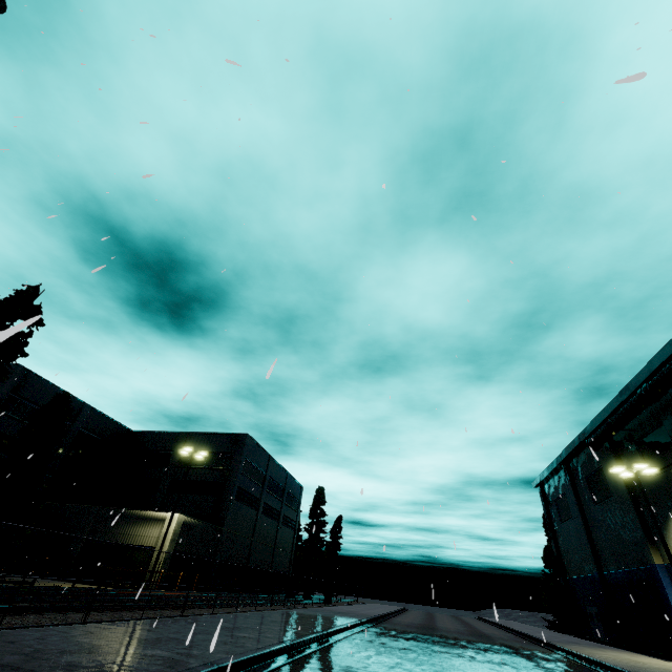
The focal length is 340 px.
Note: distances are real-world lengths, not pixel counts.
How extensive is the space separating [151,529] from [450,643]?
23.4 metres

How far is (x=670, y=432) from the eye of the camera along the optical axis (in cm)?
2247

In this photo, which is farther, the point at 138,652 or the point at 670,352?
the point at 670,352

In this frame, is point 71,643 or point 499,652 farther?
point 499,652

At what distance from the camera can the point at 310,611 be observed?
2377 cm

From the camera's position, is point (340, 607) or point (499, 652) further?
point (340, 607)

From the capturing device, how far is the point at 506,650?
58.2 ft

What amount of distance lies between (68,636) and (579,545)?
45.3 metres

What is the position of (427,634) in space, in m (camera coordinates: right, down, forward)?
(5.72, 18.59, 20.91)

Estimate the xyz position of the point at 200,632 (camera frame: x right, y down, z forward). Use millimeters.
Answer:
(-4208, 9180, 10398)

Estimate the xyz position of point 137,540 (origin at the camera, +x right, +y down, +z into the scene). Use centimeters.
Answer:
(-1621, 1664, 2738)

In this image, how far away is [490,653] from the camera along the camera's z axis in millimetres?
15852

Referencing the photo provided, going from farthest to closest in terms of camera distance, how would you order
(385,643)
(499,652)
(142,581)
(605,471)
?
(605,471), (142,581), (499,652), (385,643)

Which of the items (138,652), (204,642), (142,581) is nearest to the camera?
(138,652)

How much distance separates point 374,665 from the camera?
10273mm

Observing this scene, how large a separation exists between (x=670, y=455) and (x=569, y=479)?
15715mm

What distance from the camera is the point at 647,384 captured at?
2209cm

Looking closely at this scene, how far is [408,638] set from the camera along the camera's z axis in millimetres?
17688

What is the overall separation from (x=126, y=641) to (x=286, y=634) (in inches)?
240

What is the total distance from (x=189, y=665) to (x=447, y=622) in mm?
40816

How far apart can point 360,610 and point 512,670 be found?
988 inches

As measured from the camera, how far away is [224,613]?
1692 centimetres

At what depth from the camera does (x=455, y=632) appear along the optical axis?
24.6 meters
